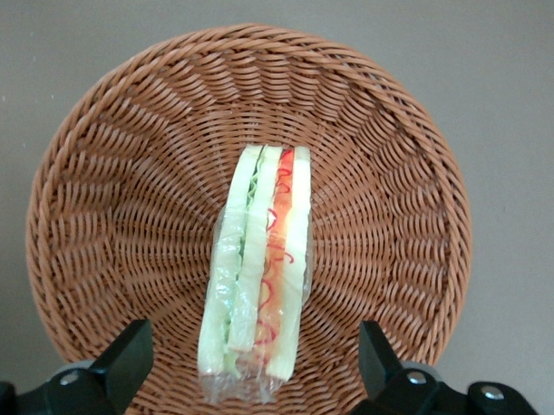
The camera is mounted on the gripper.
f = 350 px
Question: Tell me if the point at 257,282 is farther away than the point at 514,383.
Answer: No

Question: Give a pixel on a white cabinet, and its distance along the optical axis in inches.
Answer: No white cabinet visible

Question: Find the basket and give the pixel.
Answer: 111,173

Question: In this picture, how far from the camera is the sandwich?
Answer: Around 7.2 inches

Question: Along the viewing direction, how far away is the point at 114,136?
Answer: Around 9.4 inches

